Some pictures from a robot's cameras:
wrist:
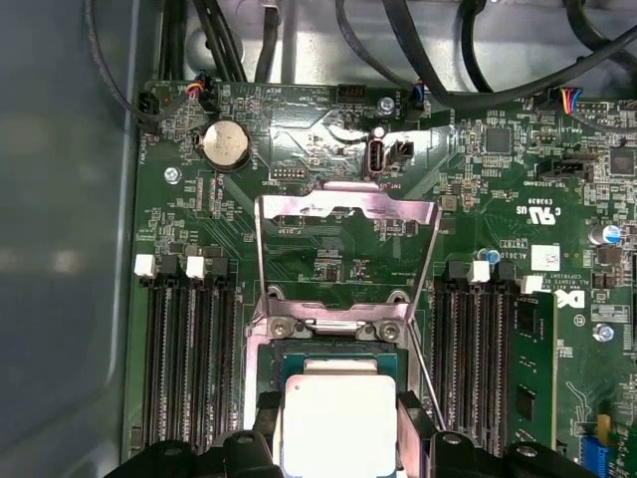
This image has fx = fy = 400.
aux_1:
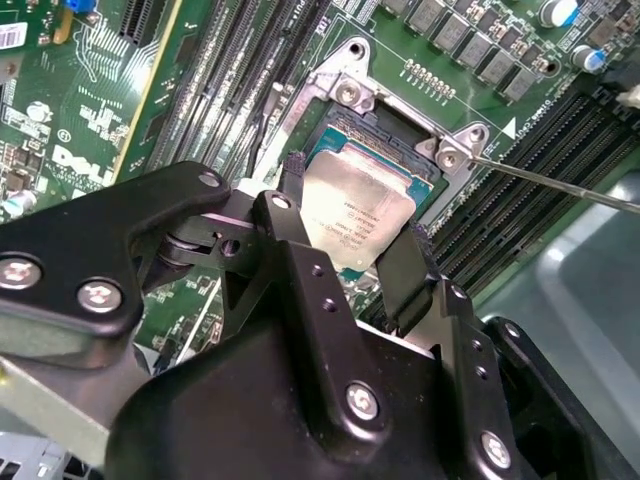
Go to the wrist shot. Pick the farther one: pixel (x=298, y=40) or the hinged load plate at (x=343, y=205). Pixel (x=298, y=40).
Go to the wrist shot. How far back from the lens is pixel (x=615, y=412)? 0.17 m.
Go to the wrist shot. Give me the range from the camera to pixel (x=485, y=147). 0.18 m.
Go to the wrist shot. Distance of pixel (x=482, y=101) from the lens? 0.17 m.
